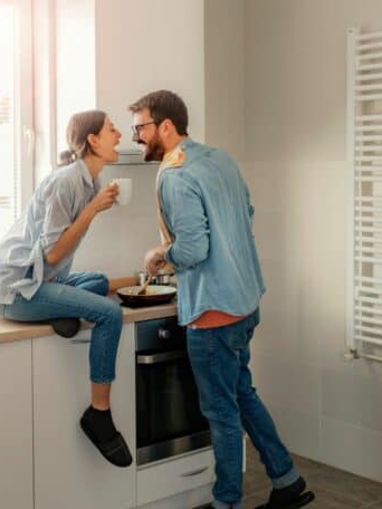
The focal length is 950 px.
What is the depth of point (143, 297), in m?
3.816
